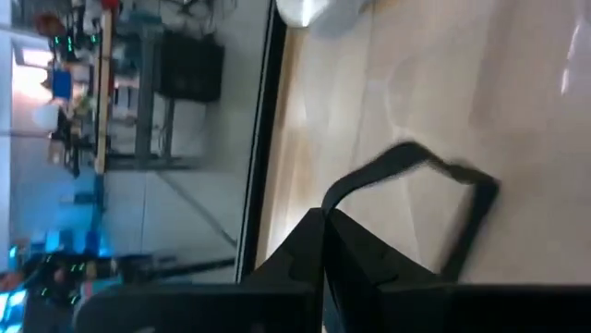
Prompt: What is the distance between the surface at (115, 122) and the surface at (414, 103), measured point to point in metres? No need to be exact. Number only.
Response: 3.0

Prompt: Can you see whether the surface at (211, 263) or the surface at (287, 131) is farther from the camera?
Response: surface at (211, 263)

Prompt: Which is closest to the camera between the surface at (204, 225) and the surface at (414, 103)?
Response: surface at (414, 103)

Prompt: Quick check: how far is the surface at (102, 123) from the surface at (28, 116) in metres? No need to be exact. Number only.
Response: 1.0

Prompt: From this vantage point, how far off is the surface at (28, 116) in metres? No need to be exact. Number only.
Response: 2.8

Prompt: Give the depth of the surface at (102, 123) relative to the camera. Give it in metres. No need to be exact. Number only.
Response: 2.4

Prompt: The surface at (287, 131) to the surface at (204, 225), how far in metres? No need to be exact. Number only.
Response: 2.6

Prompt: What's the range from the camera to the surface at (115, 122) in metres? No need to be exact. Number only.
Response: 2.7

